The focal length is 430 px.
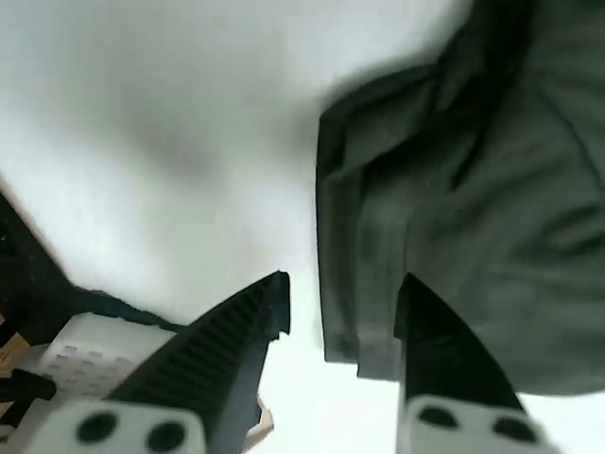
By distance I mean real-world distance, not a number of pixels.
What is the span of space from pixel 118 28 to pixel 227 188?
0.056 metres

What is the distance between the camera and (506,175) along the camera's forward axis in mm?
133

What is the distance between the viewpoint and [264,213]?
14.9 cm

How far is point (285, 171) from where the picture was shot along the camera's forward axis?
0.140 metres

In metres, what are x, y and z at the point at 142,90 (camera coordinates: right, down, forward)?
(-0.052, -0.042, 0.131)

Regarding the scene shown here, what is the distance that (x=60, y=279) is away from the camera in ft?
0.573

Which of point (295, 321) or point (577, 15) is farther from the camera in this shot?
point (295, 321)

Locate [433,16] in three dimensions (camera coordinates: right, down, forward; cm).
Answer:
(3.2, -5.5, 11.2)

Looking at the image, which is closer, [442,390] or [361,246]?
[442,390]

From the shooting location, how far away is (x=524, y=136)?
4.97 inches

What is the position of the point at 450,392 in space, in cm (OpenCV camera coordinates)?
(2.7, 3.2, 8.3)

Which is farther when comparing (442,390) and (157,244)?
(157,244)

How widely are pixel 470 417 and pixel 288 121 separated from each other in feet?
0.306

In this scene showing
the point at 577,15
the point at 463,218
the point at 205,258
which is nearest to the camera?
the point at 577,15

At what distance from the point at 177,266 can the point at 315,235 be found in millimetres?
56

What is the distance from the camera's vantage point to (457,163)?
132 millimetres

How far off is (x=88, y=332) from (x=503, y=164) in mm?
169

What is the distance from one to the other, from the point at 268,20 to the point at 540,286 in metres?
0.127

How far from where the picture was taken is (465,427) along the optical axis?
0.073m

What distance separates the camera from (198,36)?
0.397 ft

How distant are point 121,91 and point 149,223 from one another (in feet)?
0.156

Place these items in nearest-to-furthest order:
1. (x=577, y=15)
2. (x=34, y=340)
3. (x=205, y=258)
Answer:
(x=577, y=15) → (x=205, y=258) → (x=34, y=340)

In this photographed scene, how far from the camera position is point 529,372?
178 mm
